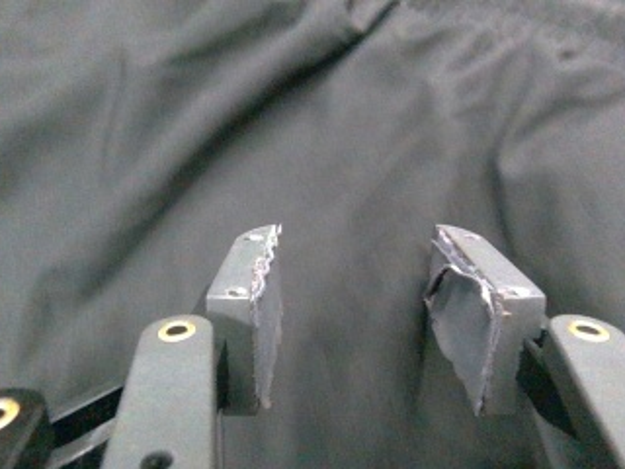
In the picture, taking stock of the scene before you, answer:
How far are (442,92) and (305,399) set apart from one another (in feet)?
0.429

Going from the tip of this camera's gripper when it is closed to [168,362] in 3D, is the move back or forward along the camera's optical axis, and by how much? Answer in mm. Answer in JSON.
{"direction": "back", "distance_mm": 51}

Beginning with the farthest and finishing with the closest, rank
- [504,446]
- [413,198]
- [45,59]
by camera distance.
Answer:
[45,59] > [413,198] > [504,446]

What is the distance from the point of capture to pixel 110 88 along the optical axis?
0.658ft

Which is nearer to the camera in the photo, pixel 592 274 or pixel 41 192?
pixel 592 274

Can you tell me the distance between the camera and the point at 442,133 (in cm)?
16.2

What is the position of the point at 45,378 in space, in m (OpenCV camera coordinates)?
(-0.078, 0.042, 0.126)

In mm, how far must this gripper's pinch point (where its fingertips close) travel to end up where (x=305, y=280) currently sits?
24

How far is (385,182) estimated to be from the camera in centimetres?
15.5

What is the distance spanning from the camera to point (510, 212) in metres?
0.133

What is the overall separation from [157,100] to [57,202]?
61 millimetres

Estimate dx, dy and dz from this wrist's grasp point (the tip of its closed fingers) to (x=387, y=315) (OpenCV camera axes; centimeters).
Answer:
(0.9, 1.6, 0.3)

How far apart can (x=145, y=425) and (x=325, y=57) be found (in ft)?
0.579

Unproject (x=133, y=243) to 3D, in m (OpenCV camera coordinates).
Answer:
(-0.067, 0.003, 0.160)

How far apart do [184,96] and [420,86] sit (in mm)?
104

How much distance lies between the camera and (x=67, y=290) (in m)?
0.154

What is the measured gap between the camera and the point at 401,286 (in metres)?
0.120

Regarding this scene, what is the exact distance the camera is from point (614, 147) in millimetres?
145

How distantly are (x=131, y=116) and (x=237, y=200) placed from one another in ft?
0.227

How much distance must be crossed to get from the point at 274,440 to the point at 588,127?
15.0 cm

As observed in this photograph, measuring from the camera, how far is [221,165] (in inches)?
6.81

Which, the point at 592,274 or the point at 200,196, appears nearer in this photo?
the point at 592,274

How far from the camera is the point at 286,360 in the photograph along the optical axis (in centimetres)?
11.3

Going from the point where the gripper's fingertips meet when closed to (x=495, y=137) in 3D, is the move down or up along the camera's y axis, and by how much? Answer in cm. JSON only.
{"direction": "up", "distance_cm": 4.3}

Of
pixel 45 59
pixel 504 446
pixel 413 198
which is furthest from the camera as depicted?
pixel 45 59

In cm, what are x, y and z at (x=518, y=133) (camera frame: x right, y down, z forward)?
(7.7, -3.8, 15.6)

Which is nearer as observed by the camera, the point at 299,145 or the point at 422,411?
the point at 422,411
